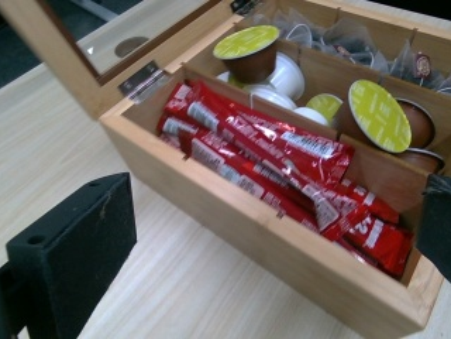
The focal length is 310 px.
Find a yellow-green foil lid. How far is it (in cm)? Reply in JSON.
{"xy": [379, 116], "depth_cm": 19.2}
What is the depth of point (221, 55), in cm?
23.4
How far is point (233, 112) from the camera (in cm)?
20.8
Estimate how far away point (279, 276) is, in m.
0.214
